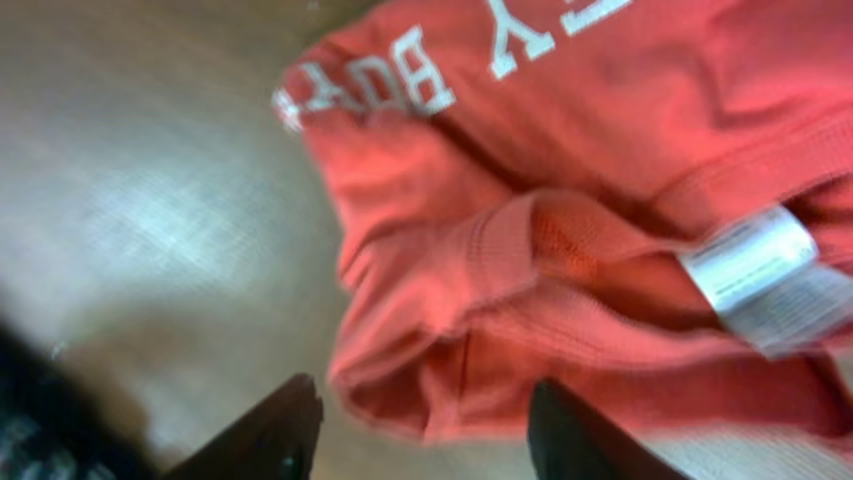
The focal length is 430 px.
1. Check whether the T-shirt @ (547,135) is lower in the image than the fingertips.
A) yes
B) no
B
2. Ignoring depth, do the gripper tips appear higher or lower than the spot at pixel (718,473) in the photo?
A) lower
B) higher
B
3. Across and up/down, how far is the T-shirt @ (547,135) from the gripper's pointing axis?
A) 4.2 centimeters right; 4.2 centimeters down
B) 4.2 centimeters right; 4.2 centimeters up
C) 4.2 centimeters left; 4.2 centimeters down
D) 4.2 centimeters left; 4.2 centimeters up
B
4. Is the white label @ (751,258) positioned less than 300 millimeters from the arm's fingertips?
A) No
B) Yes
B
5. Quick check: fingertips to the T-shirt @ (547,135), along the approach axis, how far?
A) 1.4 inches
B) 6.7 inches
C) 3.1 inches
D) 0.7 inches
C
